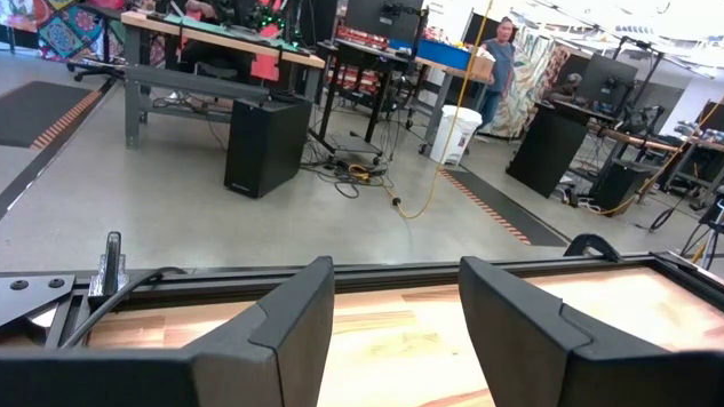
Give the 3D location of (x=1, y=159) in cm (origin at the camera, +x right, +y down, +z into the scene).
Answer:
(-193.4, -23.6, 198.6)

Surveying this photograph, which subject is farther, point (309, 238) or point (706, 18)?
point (706, 18)

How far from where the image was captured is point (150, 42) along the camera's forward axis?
8.124 ft

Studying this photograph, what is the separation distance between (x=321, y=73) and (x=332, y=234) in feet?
4.475

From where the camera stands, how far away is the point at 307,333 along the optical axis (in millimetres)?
73

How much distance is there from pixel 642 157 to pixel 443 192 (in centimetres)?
274.7

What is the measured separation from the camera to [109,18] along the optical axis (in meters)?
3.346

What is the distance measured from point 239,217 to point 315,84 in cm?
128.9

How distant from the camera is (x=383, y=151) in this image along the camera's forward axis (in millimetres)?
3712

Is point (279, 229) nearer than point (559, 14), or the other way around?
point (279, 229)

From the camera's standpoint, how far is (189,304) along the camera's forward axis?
31.7 centimetres

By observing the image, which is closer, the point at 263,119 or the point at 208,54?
the point at 263,119

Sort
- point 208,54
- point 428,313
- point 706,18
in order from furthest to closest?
point 706,18, point 208,54, point 428,313

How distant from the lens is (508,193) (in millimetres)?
3780

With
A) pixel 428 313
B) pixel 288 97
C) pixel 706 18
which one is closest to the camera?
pixel 428 313

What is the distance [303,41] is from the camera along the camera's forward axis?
2854mm

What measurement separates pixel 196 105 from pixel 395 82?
74.30 inches

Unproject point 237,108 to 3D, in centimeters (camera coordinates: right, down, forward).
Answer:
(-70.8, -54.2, 210.8)

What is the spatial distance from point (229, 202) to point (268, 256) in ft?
1.840

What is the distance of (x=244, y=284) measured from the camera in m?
0.338

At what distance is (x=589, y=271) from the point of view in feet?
1.917

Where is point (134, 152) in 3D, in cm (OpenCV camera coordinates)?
(-151.2, -33.8, 245.6)

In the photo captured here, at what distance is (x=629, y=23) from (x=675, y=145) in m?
1.821
